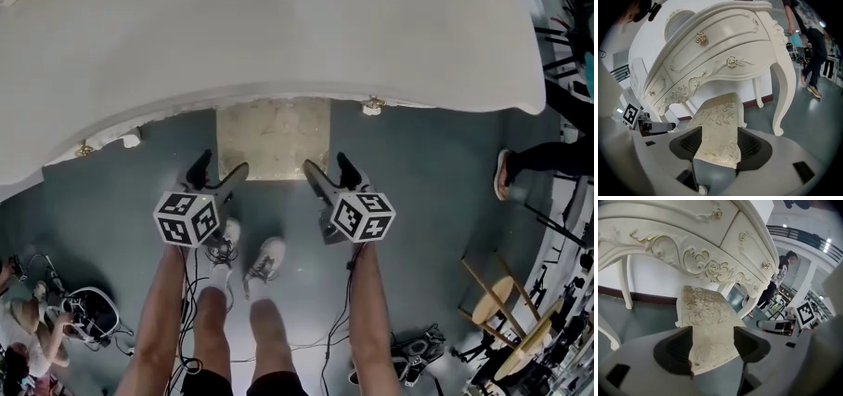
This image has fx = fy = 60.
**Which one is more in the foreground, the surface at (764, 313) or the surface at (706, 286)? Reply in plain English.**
Of the surface at (764, 313) and the surface at (706, 286), the camera is closer to the surface at (706, 286).

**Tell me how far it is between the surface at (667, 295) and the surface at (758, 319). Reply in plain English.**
The straight-line distance between the surface at (667, 295) and the surface at (758, 319) is 180.8 centimeters.

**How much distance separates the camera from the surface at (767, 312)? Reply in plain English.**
The surface at (767, 312) lies at roughly 242.4 centimeters from the camera.

